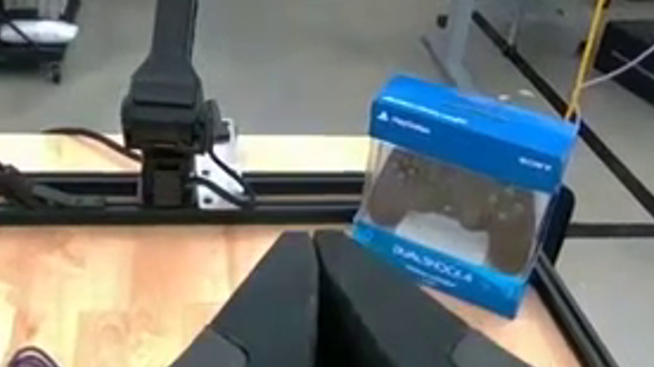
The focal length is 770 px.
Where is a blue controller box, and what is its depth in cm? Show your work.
Pixel: (470, 152)
Endpoints: (369, 163), (540, 220)
Apparent span = √((540 - 369)² + (220 - 163)²) = 180 px
Physical span ≈ 15.6 cm
Depth = focal length × physical span / apparent span = 770 × 15.6 / 180 = 66.7 cm
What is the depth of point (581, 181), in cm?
229.0
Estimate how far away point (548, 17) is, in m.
3.41
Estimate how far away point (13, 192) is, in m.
0.78
